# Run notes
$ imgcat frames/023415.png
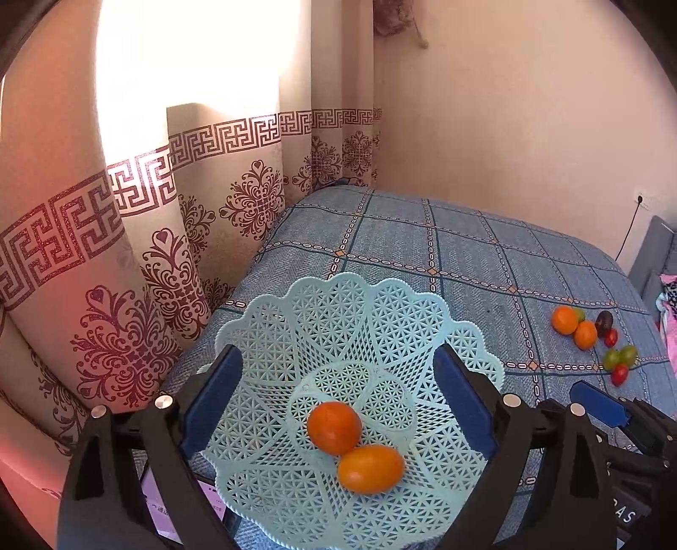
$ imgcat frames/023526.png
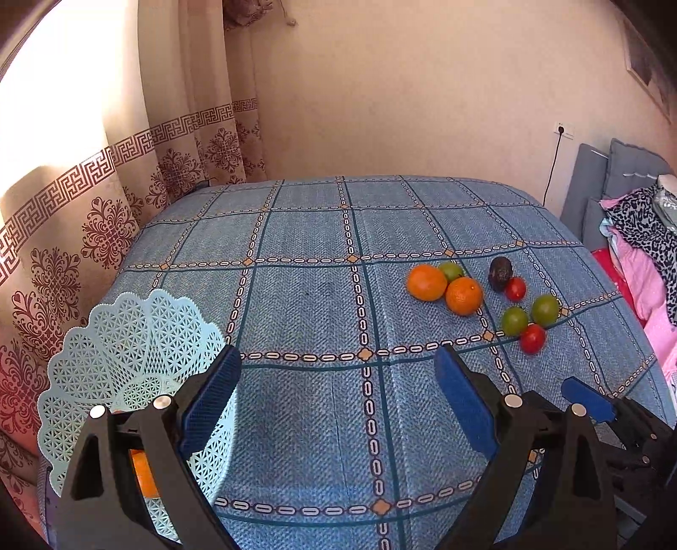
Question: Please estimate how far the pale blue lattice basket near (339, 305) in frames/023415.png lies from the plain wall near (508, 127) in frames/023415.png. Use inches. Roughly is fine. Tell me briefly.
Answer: Somewhere around 46 in.

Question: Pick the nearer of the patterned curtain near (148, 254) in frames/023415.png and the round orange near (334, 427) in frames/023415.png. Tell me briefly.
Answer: the round orange

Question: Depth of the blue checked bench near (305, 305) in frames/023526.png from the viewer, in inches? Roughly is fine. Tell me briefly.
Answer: 10 in.

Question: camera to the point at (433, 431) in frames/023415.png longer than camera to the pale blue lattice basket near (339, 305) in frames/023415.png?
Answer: No

